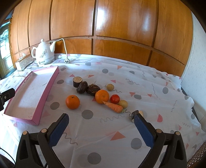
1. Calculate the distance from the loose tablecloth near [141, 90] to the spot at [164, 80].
211 millimeters
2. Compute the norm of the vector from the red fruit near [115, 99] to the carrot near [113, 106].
28 millimeters
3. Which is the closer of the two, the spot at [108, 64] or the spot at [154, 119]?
the spot at [154, 119]
